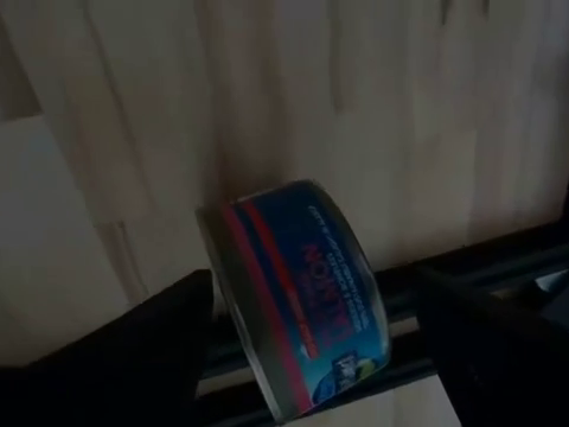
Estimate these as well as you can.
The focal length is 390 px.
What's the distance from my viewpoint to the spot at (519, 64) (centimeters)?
17.5 centimeters
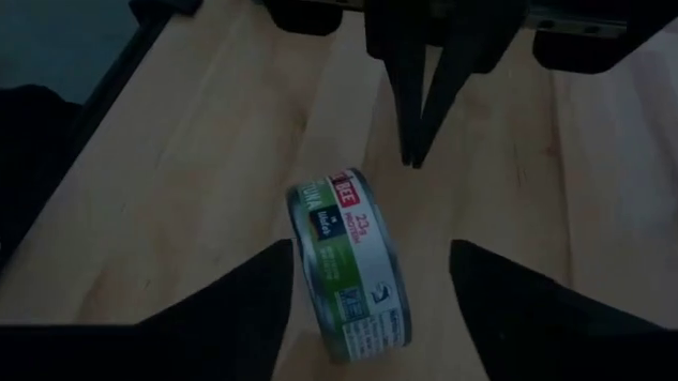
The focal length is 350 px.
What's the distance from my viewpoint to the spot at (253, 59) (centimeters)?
29.1 centimeters
